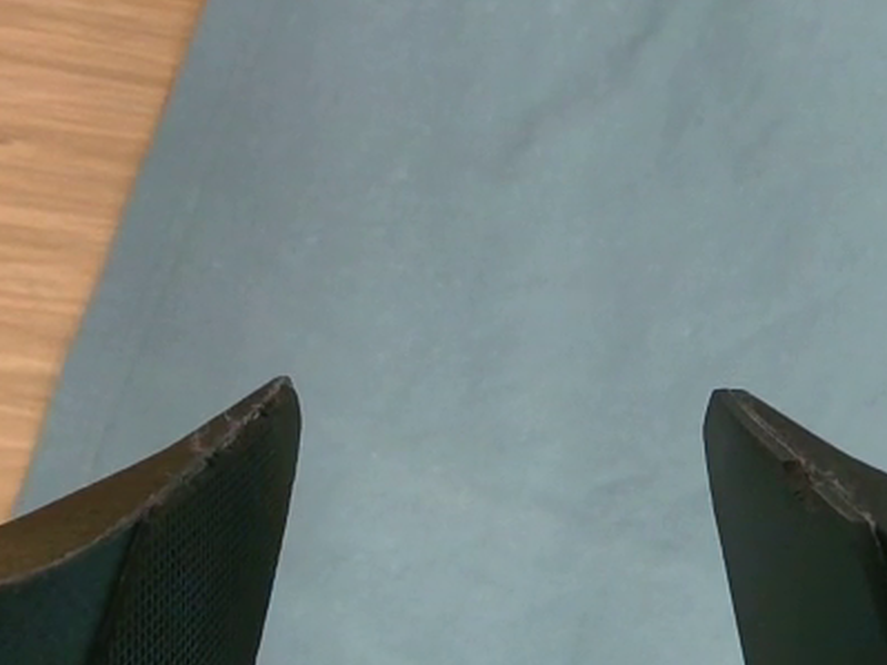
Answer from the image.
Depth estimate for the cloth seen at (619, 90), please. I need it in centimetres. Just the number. 33.8
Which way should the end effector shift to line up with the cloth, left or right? right
